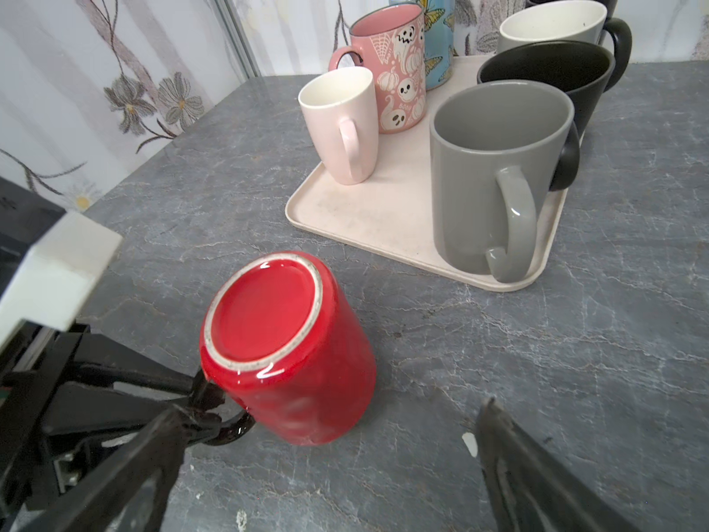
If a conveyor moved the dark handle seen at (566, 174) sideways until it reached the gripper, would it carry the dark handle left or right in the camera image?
left

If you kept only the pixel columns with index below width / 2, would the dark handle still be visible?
no

